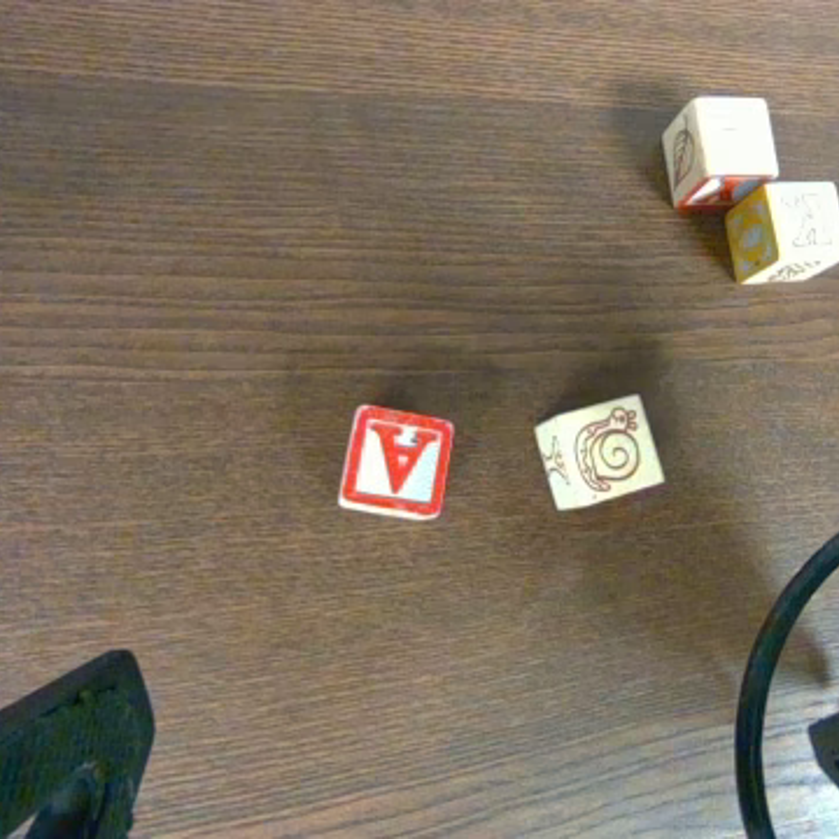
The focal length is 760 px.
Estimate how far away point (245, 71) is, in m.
0.266
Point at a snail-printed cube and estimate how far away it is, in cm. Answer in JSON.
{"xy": [595, 441], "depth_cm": 24.4}
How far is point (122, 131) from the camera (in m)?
0.252
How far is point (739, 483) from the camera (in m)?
0.289
